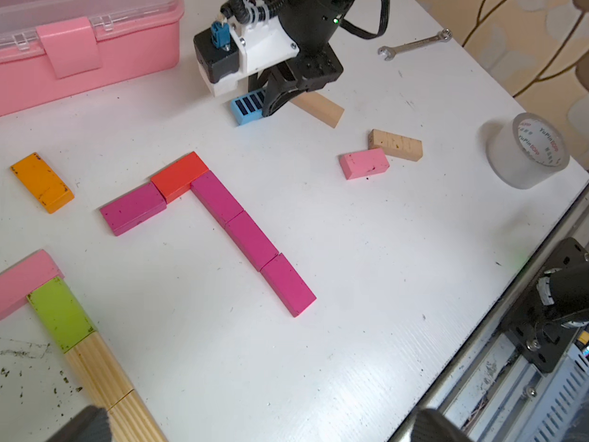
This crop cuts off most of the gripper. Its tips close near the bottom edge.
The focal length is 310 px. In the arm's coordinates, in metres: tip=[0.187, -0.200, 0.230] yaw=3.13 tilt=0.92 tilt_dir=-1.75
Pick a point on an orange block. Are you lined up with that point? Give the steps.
Orange block: at (34, 172)
Going straight down, the gripper lands at: (213, 408)
Error right in the picture ≈ -0.192 m
Error up in the picture ≈ 0.200 m
Picture right, in the arm's axes = (cos(yaw), sin(yaw)) = (cos(3.13), sin(3.13)) = (-1.000, 0.012)
Picture up, in the arm's axes = (-sin(yaw), cos(yaw)) = (-0.012, -1.000)
Move = error right · picture right + error up · picture up = -0.192 · (-1.000, 0.012) + 0.200 · (-0.012, -1.000) = (0.190, -0.202) m
New position = tip + move = (0.187, -0.200) + (0.190, -0.202) = (0.377, -0.402) m
Distance to move = √(0.190² + (-0.202)²) = 0.277 m
Lined up (within 0.02 m)? 0.277 ≥ 0.02, so no
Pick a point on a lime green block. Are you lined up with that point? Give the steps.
Lime green block: at (65, 319)
Going straight down, the gripper lands at: (213, 408)
Error right in the picture ≈ -0.134 m
Error up in the picture ≈ 0.066 m
Picture right, in the arm's axes = (cos(yaw), sin(yaw)) = (cos(3.13), sin(3.13)) = (-1.000, 0.012)
Picture up, in the arm's axes = (-sin(yaw), cos(yaw)) = (-0.012, -1.000)
Move = error right · picture right + error up · picture up = -0.134 · (-1.000, 0.012) + 0.066 · (-0.012, -1.000) = (0.133, -0.068) m
New position = tip + move = (0.187, -0.200) + (0.133, -0.068) = (0.320, -0.268) m
Distance to move = √(0.133² + (-0.068)²) = 0.149 m
Lined up (within 0.02 m)? 0.149 ≥ 0.02, so no
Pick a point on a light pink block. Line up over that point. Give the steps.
Light pink block: at (2, 294)
Going straight down, the gripper lands at: (213, 408)
Error right in the picture ≈ -0.188 m
Error up in the picture ≈ 0.085 m
Picture right, in the arm's axes = (cos(yaw), sin(yaw)) = (cos(3.13), sin(3.13)) = (-1.000, 0.012)
Picture up, in the arm's axes = (-sin(yaw), cos(yaw)) = (-0.012, -1.000)
Move = error right · picture right + error up · picture up = -0.188 · (-1.000, 0.012) + 0.085 · (-0.012, -1.000) = (0.187, -0.087) m
New position = tip + move = (0.187, -0.200) + (0.187, -0.087) = (0.374, -0.287) m
Distance to move = √(0.187² + (-0.087)²) = 0.206 m
Lined up to begin with (within 0.02 m)? 0.206 ≥ 0.02, so no
